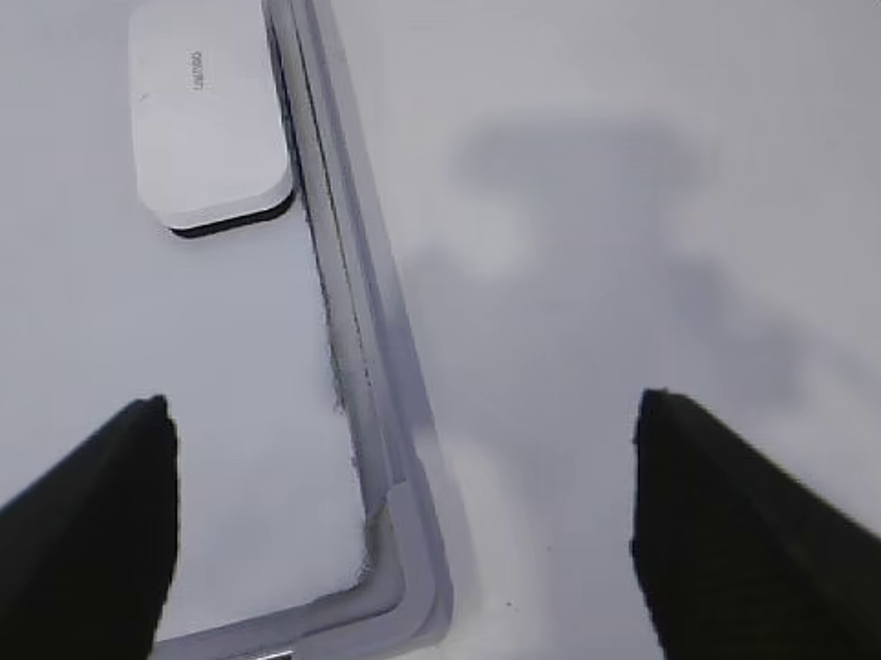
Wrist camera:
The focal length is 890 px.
1. From the jaws, how far left or right is the eraser?
3.1 in to the left
2. How far from the camera would you say the eraser is?
14.9 in
